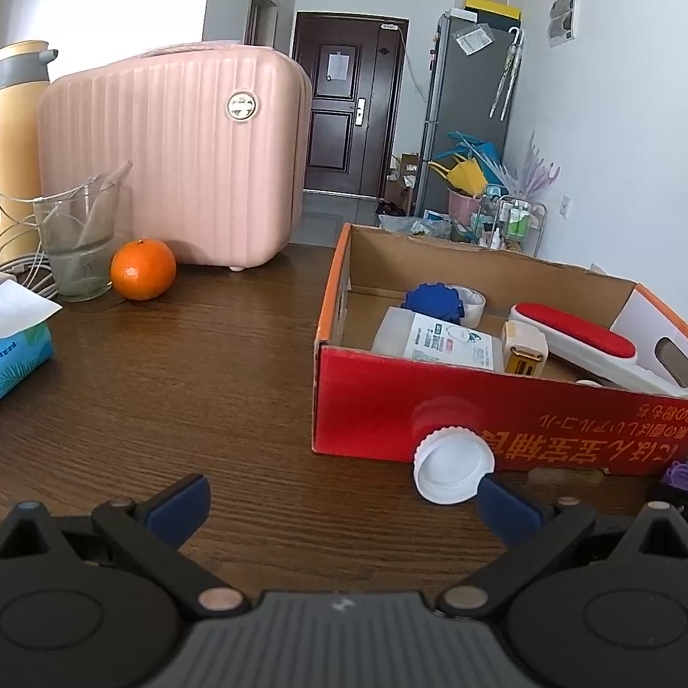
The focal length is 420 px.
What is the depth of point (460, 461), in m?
0.207
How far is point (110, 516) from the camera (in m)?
0.080
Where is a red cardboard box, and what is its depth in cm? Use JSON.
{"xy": [377, 406], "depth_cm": 20.9}
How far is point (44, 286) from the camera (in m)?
0.381
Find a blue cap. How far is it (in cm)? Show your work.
Location: (433, 300)
Opposite edges: (409, 292), (464, 308)
Size in pixels = sqrt((464 - 409)^2 + (308 - 292)^2) = 57 px
True size ≈ 5.0 cm
Distance from the camera = focal length * true size / size in pixels = 420 * 5.0 / 57 = 36.8 cm
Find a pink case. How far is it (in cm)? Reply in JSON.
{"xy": [212, 122], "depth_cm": 32.9}
